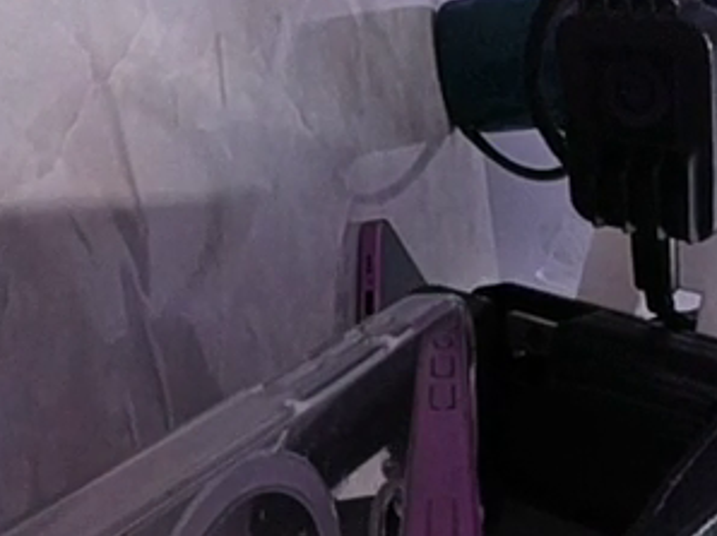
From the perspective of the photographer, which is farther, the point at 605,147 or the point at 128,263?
the point at 605,147

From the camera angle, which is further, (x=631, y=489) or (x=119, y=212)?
(x=631, y=489)

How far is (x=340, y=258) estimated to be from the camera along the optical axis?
26.2 cm

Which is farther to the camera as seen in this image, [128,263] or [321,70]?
[321,70]

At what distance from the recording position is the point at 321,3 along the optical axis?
0.898 ft

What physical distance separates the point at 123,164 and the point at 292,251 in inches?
3.21

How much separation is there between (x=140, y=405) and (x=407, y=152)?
247 millimetres

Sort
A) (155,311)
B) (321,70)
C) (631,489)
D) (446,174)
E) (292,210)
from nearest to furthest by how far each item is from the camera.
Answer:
(155,311) → (631,489) → (292,210) → (321,70) → (446,174)

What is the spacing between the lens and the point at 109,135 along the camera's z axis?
0.14 meters

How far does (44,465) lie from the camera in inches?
4.57

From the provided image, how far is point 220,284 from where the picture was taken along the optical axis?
0.592ft

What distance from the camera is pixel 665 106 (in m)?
0.16

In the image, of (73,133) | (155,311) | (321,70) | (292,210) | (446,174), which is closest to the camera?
(73,133)

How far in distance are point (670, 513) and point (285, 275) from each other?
11.9cm

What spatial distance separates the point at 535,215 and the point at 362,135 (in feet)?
1.28

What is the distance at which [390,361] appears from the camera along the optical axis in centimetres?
15.3

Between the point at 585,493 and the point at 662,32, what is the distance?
0.11 m

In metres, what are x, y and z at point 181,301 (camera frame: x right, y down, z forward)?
(-0.035, 0.006, 0.164)

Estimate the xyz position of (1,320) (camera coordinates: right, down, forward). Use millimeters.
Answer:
(-50, 7, 112)

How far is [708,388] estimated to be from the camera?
167mm

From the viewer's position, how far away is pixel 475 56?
466 mm

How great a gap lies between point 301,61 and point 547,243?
452 mm

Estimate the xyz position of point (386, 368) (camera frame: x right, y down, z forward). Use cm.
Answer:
(0.5, 1.8, 15.2)
